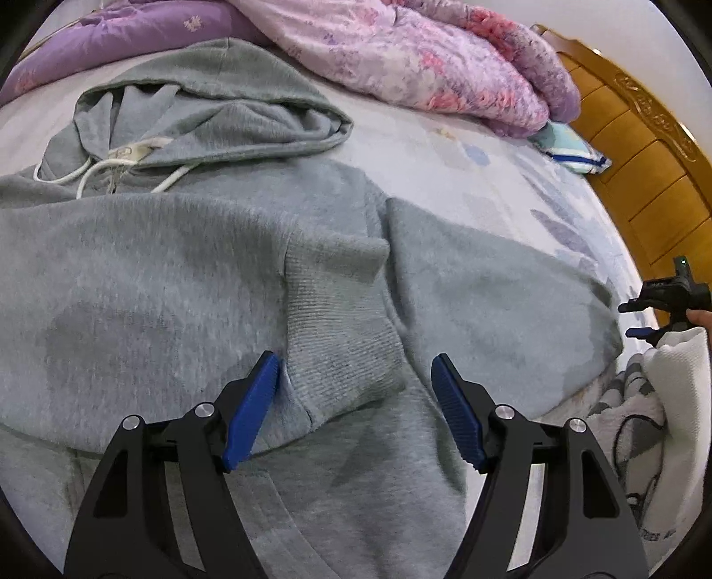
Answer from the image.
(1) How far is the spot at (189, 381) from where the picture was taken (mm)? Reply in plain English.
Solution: The spot at (189, 381) sits about 99mm away.
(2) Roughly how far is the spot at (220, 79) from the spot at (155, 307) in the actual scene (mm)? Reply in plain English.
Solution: 276mm
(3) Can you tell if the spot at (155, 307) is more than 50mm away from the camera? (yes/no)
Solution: yes
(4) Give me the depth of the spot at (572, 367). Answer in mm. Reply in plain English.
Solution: It's about 191mm away.
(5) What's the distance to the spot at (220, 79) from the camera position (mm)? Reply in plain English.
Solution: 215mm, roughly.
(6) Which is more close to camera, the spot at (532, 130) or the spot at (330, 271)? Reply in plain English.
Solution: Should be the spot at (330, 271).
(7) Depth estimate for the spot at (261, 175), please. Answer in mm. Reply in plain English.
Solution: It's roughly 180mm from the lens.
